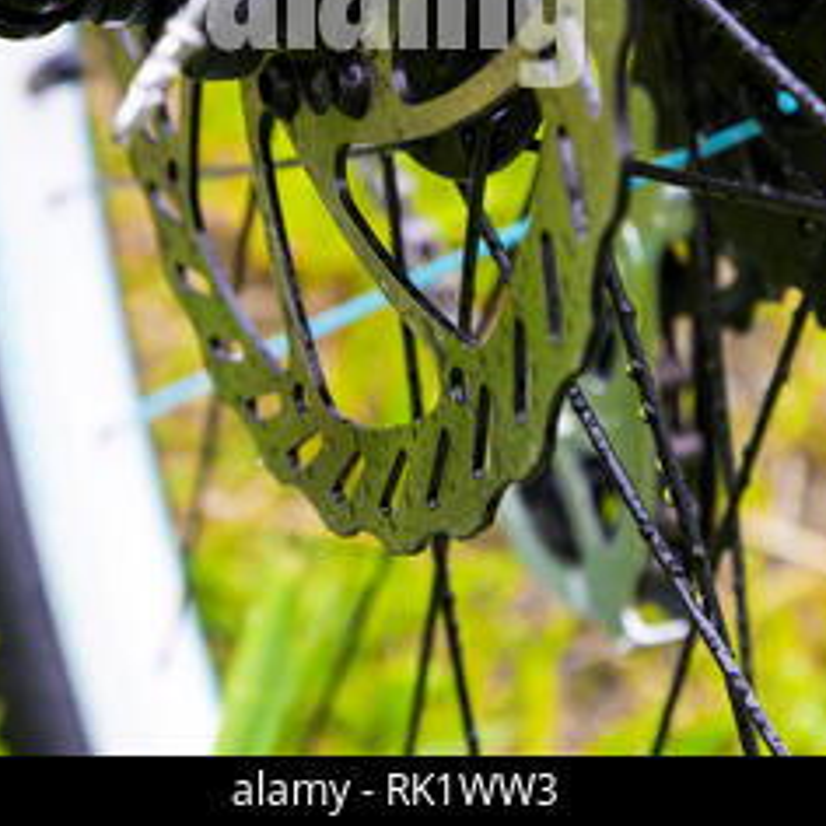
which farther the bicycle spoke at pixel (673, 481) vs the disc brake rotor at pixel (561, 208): The bicycle spoke
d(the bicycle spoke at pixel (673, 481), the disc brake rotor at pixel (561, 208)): 12.4 cm
